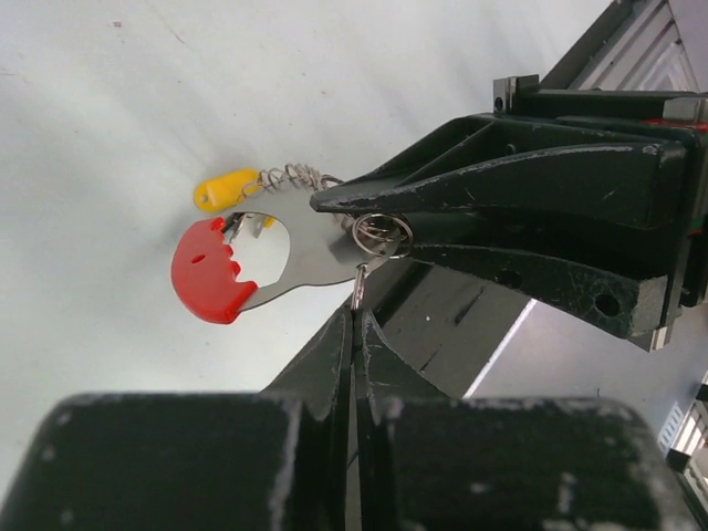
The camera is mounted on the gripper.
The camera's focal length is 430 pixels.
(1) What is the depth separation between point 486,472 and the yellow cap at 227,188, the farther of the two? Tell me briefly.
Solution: 10 in, approximately.
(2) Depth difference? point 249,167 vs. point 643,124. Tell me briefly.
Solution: Something like 8 in.
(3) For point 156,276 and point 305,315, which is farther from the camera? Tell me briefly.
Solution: Point 305,315 is the more distant one.
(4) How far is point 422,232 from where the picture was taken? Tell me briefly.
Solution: Estimated at 7 in.
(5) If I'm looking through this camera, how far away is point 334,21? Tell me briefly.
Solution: Depth: 14 in.
